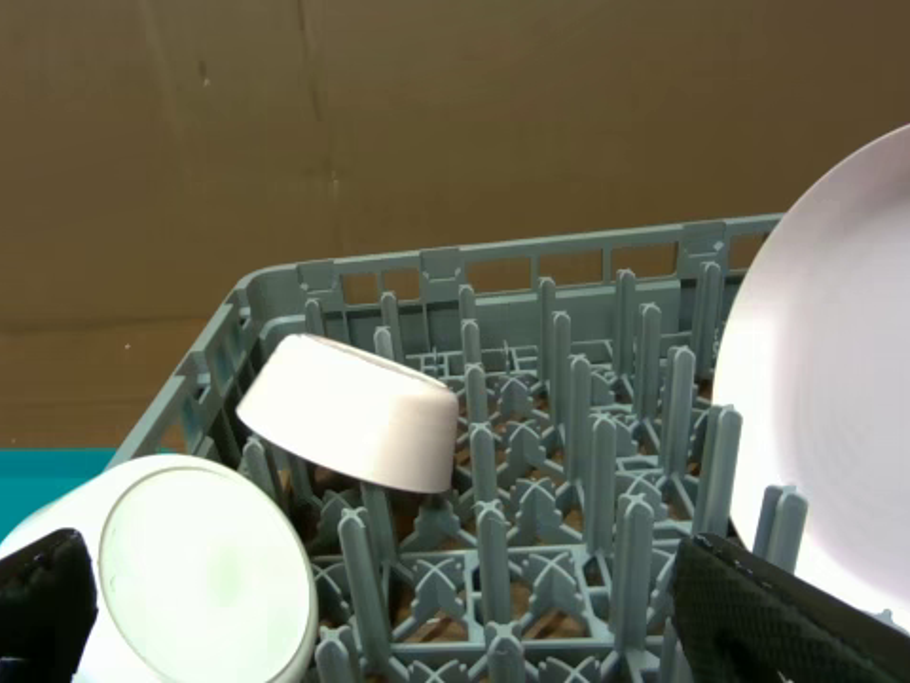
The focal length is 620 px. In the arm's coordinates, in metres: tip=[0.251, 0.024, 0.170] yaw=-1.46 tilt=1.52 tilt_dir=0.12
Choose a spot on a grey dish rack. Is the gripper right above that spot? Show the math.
Grey dish rack: at (495, 579)
Where the gripper would land: below the image
Error right in the image ≈ 0.027 m
Error up in the image ≈ 0.102 m
Image right, in the arm's axes = (cos(yaw), sin(yaw)) = (cos(-1.46), sin(-1.46)) = (0.111, -0.994)
Image up, in the arm's axes = (-sin(yaw), cos(yaw)) = (0.994, 0.111)
Move = error right · image right + error up · image up = 0.027 · (0.111, -0.994) + 0.102 · (0.994, 0.111) = (0.104, -0.016) m
Target = tip + move = (0.251, 0.024) + (0.104, -0.016) = (0.355, 0.008) m
Distance to move = √(0.104² + (-0.016)²) = 0.105 m
Lined up (within 0.02 m)? 0.105 ≥ 0.02, so no
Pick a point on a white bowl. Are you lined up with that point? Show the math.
White bowl: at (336, 405)
Where the gripper would land: below the image
Error right in the image ≈ -0.032 m
Error up in the image ≈ 0.163 m
Image right, in the arm's axes = (cos(yaw), sin(yaw)) = (cos(-1.46), sin(-1.46)) = (0.111, -0.994)
Image up, in the arm's axes = (-sin(yaw), cos(yaw)) = (0.994, 0.111)
Move = error right · image right + error up · image up = -0.032 · (0.111, -0.994) + 0.163 · (0.994, 0.111) = (0.158, 0.050) m
Target = tip + move = (0.251, 0.024) + (0.158, 0.050) = (0.409, 0.074) m
Distance to move = √(0.158² + 0.050²) = 0.166 m
Lined up (within 0.02 m)? 0.166 ≥ 0.02, so no
